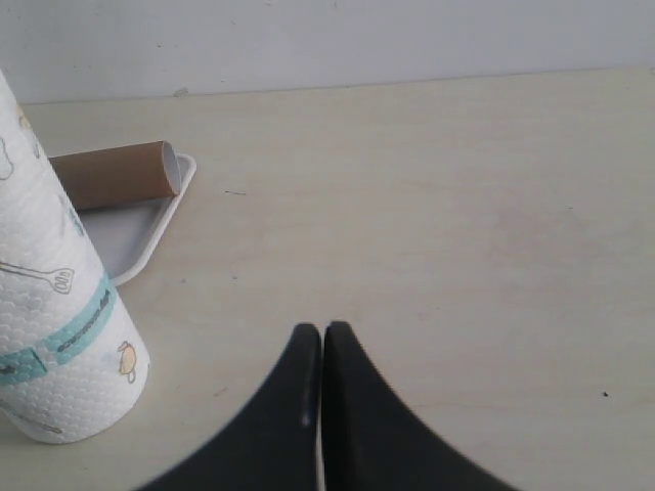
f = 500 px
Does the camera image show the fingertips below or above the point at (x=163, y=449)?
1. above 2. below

1

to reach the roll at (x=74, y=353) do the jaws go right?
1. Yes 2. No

2

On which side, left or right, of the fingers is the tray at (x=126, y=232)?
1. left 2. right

1

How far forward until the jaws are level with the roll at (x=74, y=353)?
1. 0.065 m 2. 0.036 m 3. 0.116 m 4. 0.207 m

3

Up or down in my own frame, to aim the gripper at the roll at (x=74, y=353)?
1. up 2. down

2

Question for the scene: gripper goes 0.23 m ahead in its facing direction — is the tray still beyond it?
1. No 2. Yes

2

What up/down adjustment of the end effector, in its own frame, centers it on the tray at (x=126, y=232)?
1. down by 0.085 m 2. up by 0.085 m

1

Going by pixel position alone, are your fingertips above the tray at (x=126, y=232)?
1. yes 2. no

2

